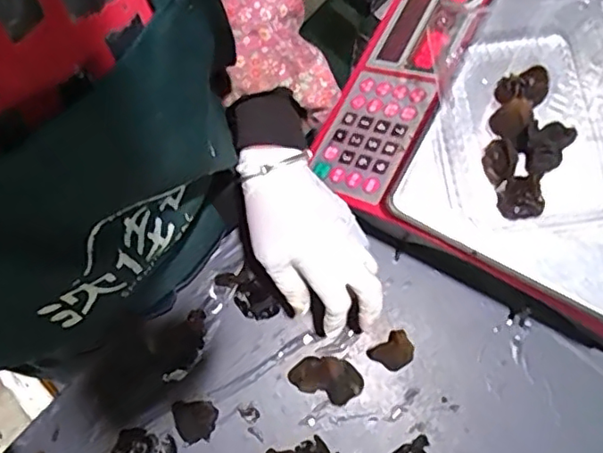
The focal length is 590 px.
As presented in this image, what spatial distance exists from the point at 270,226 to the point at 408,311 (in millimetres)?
173

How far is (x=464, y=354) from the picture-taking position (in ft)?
1.739

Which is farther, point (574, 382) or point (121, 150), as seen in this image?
point (574, 382)

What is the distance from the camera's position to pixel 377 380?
522mm

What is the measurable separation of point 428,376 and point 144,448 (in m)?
0.251

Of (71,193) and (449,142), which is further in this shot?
(449,142)

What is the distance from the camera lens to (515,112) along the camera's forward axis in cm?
44.5

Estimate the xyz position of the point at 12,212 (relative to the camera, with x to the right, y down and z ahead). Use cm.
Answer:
(-13.4, -0.6, 27.4)

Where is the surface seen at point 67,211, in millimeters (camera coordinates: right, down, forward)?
(-116, -7, 294)

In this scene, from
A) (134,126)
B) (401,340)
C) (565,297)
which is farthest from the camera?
(401,340)

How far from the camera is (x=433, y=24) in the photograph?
542 millimetres

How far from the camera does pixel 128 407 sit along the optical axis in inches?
20.19

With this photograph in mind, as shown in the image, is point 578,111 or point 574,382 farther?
point 574,382

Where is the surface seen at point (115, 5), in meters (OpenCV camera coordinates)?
(-0.081, -0.097, 0.258)

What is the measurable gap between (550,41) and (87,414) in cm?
50.2

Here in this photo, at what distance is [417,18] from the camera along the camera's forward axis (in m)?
0.549

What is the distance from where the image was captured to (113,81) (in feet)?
0.877

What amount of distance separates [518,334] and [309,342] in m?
0.188

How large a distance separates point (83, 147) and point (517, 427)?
438mm

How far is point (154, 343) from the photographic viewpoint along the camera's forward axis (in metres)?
0.521

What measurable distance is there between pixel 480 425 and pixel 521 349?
7.8cm

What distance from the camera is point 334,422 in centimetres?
51.1

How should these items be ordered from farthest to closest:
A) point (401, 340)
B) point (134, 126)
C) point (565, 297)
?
point (401, 340)
point (565, 297)
point (134, 126)
